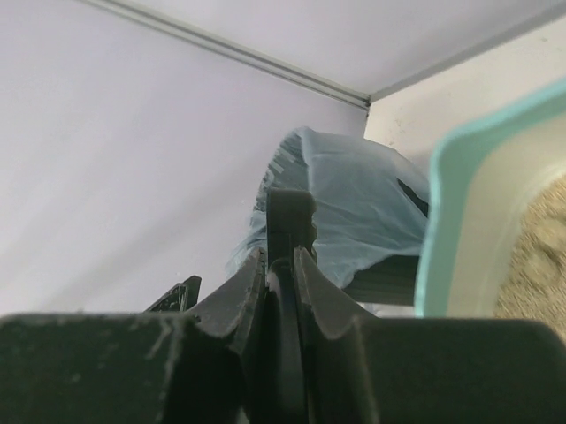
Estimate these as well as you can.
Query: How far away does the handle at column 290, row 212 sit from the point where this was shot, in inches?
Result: 7.2in.
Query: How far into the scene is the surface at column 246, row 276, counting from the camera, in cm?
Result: Approximately 10.7cm.
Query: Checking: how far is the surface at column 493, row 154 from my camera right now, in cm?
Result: 38.6cm or so.
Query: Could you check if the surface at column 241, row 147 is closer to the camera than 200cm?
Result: Yep.
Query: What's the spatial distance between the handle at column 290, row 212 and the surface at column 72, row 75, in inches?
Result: Straight line: 29.5in.
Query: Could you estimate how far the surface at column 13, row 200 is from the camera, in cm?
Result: It's roughly 68.9cm from the lens.
